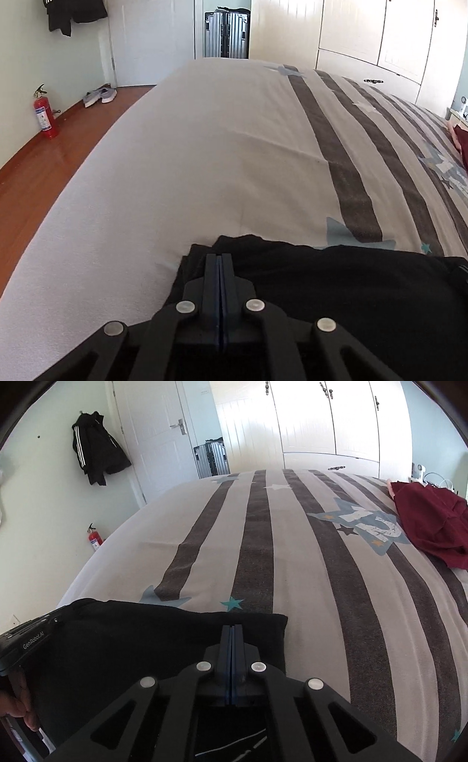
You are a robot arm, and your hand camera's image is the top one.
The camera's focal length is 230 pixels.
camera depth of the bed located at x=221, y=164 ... 0.235 meters
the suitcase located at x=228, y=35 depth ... 1.160 meters
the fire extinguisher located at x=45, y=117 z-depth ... 1.059 meters
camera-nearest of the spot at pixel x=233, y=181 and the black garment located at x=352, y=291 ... the black garment located at x=352, y=291
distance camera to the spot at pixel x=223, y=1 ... 1.300 meters
